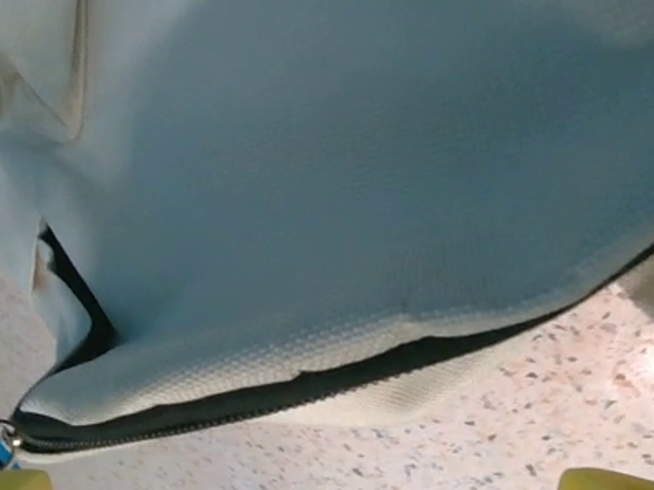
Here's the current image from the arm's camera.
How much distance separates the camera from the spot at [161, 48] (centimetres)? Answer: 17.3
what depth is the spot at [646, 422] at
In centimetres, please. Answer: 16.6
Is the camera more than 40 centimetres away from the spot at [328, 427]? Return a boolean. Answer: false
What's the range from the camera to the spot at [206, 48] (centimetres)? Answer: 16.4
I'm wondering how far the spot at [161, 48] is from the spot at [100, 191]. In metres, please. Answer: 0.057
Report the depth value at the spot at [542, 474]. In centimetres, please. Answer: 19.4
